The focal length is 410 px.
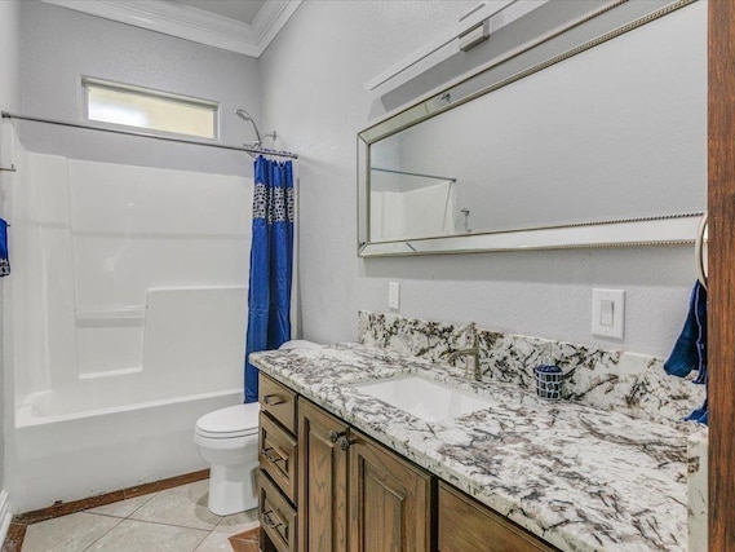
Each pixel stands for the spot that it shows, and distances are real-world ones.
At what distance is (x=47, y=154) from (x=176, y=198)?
79 centimetres

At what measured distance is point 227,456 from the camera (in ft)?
6.50

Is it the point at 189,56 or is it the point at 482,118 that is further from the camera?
the point at 189,56

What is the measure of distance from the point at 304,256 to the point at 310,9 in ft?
4.91

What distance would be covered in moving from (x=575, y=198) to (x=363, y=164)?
1.12 metres

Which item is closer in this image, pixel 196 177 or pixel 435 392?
pixel 435 392

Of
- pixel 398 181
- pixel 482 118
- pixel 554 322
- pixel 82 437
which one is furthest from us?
pixel 82 437

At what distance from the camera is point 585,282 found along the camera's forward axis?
1.10m

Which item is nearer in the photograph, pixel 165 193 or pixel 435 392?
pixel 435 392

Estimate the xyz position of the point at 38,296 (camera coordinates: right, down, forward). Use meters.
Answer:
(-2.06, 0.13, 2.52)

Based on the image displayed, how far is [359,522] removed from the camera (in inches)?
40.8

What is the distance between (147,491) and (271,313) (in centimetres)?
121

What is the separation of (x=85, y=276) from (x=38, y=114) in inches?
42.8

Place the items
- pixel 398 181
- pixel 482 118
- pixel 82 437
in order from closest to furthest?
pixel 482 118 < pixel 398 181 < pixel 82 437

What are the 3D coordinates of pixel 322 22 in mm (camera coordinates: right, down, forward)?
(-259, -1447, 2327)

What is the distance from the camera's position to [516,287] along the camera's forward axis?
129 centimetres

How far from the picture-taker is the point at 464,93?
1437mm

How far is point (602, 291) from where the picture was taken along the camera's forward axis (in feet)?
3.46

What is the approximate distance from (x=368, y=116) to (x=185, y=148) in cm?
178

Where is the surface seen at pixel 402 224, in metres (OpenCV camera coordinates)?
(0.15, -0.22, 1.77)

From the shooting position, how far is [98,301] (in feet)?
8.92

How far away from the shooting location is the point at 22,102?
8.41 ft

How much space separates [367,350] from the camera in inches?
71.3
